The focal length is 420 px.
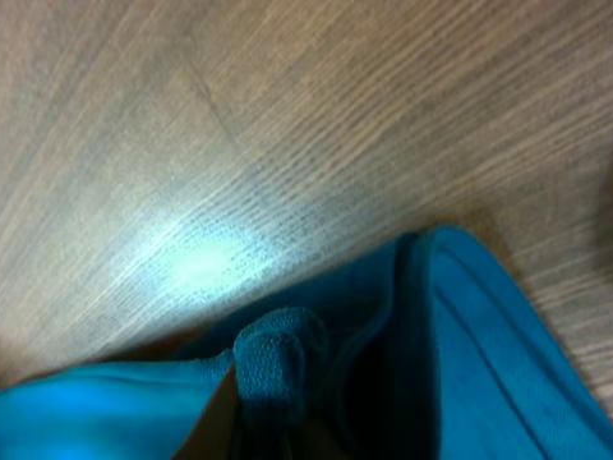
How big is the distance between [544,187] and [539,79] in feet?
0.119

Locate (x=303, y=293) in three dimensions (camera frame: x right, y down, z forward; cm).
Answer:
(-0.2, 3.1, 20.2)

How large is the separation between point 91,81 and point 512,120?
23.0cm

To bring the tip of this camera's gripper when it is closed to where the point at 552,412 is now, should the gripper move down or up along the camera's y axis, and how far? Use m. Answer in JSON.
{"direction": "down", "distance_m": 0.031}

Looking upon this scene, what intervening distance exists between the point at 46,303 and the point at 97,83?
7.36 inches

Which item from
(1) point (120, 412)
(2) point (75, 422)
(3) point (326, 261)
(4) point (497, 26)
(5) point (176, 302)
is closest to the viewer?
(4) point (497, 26)

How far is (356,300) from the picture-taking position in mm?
183

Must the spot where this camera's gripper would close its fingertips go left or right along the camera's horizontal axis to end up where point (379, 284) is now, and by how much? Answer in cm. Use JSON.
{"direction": "right", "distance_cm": 3.9}

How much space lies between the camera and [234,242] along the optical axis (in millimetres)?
217

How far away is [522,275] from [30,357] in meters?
0.388

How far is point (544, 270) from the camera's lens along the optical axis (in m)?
0.156

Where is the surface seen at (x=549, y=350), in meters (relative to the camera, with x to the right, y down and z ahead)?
(0.086, 0.043, 0.156)

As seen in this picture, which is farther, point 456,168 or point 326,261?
point 326,261

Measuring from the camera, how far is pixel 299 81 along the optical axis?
0.183 m

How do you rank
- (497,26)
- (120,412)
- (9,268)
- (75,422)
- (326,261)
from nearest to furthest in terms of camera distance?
(497,26) → (326,261) → (120,412) → (75,422) → (9,268)

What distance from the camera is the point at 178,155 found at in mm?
223

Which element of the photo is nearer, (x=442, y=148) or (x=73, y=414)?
(x=442, y=148)

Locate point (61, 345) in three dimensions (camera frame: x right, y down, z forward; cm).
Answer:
(-19.8, 9.4, 31.7)

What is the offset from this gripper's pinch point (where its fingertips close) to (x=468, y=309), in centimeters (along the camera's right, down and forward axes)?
(6.9, -0.5, 6.5)

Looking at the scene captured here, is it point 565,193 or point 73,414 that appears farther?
point 73,414

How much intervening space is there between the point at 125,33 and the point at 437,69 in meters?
0.171

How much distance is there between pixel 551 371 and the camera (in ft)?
0.512

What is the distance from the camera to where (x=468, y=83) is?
15.5 cm

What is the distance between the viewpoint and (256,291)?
0.218 m

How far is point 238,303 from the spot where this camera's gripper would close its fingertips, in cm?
13.4

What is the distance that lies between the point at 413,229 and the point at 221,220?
99mm

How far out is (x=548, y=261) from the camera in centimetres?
15.5
